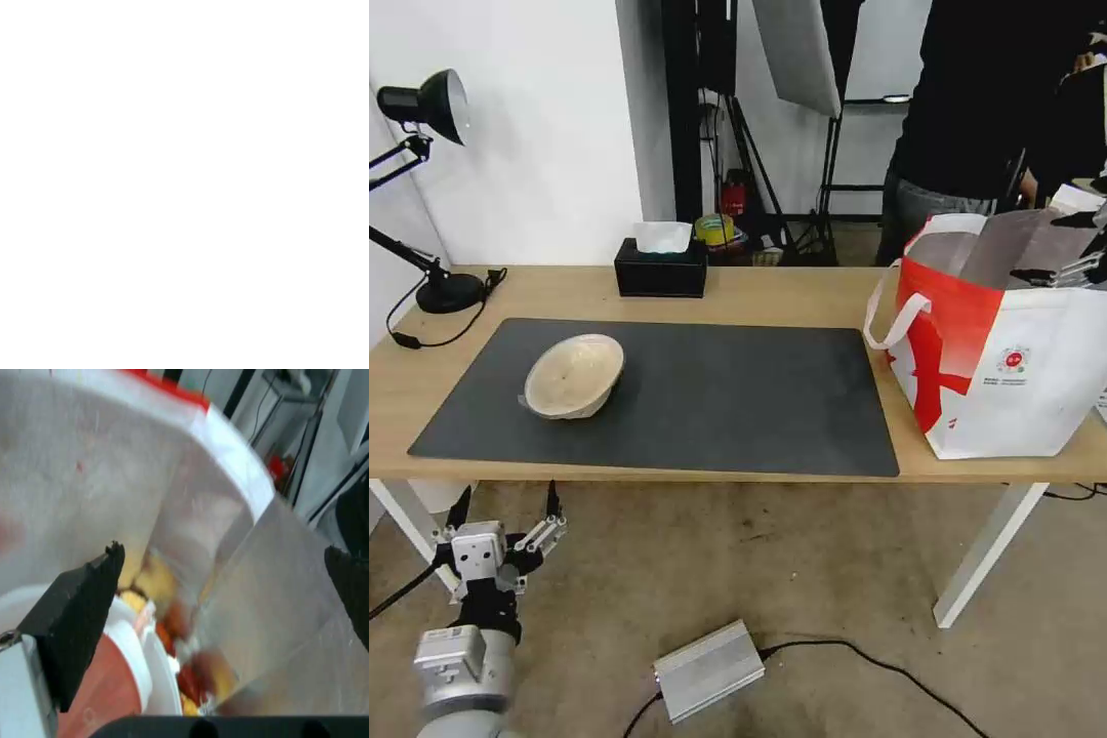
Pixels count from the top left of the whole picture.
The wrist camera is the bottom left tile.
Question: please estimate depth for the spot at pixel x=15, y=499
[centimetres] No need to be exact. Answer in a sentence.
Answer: The camera sees the spot at pixel x=15, y=499 at a depth of 24 centimetres.

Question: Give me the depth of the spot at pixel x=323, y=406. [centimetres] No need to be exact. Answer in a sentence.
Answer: The spot at pixel x=323, y=406 has a depth from the camera of 206 centimetres.

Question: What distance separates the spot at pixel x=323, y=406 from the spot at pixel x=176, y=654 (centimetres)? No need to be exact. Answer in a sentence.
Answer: The real-world distance between the spot at pixel x=323, y=406 and the spot at pixel x=176, y=654 is approximately 233 centimetres.

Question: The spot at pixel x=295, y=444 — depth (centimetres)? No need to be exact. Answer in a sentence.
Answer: Seen from the camera, the spot at pixel x=295, y=444 lies at a depth of 223 centimetres.

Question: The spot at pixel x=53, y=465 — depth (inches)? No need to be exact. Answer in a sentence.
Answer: The range from the camera to the spot at pixel x=53, y=465 is 10 inches.

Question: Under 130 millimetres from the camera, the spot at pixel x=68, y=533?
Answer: No

